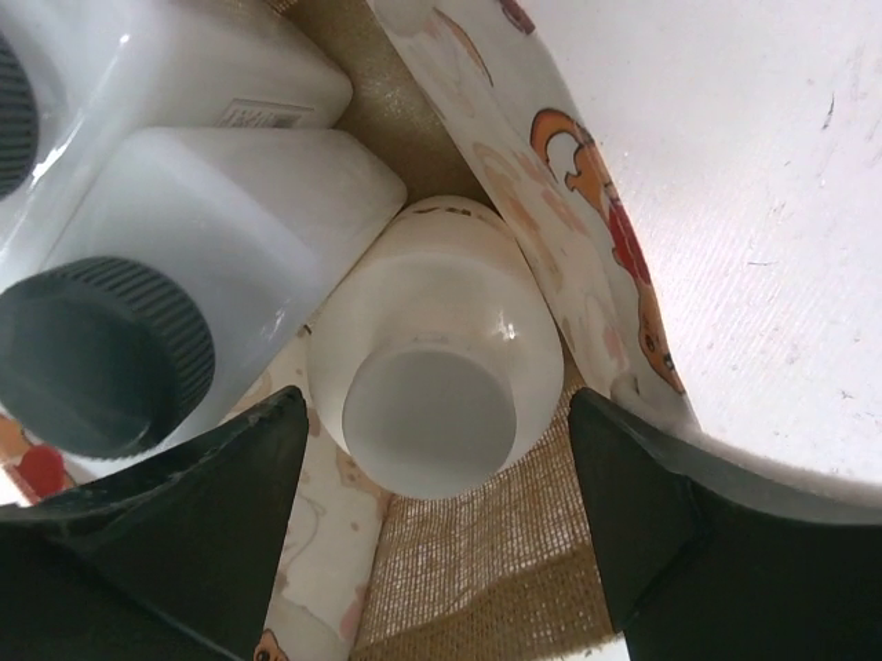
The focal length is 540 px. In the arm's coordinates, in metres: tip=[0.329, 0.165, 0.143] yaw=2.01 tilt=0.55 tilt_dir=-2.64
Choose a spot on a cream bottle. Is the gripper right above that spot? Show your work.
Cream bottle: at (430, 373)
Going straight down, the gripper lands at: (437, 397)
Offset right in the image ≈ 0.000 m
Offset up in the image ≈ 0.020 m
Image right, in the arm's axes = (cos(yaw), sin(yaw)) = (cos(2.01), sin(2.01)) = (-0.425, 0.905)
Image up, in the arm's axes = (-sin(yaw), cos(yaw)) = (-0.905, -0.425)
Move = offset right × image right + offset up × image up = 0.000 × (-0.425, 0.905) + 0.020 × (-0.905, -0.425) = (-0.018, -0.009) m
Goal = tip + move = (0.329, 0.165) + (-0.018, -0.009) = (0.311, 0.156) m
Distance to move = √((-0.018)² + (-0.009)²) = 0.02012 m
Lined up (within 0.02 m)? 0.02012 ≥ 0.02, so no
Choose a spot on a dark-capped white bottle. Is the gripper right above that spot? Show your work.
Dark-capped white bottle: at (112, 351)
Going straight down, the gripper lands at: (437, 397)
Offset right in the image ≈ -0.051 m
Offset up in the image ≈ 0.035 m
Image right, in the arm's axes = (cos(yaw), sin(yaw)) = (cos(2.01), sin(2.01)) = (-0.425, 0.905)
Image up, in the arm's axes = (-sin(yaw), cos(yaw)) = (-0.905, -0.425)
Move = offset right × image right + offset up × image up = -0.051 × (-0.425, 0.905) + 0.035 × (-0.905, -0.425) = (-0.010, -0.061) m
Goal = tip + move = (0.329, 0.165) + (-0.010, -0.061) = (0.319, 0.104) m
Distance to move = √((-0.010)² + (-0.061)²) = 0.062 m
Lined up (within 0.02 m)? 0.062 ≥ 0.02, so no
